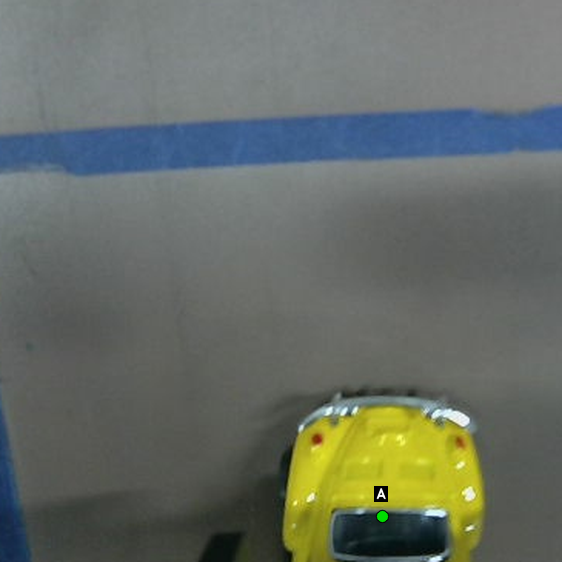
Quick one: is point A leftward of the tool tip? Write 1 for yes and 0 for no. 1
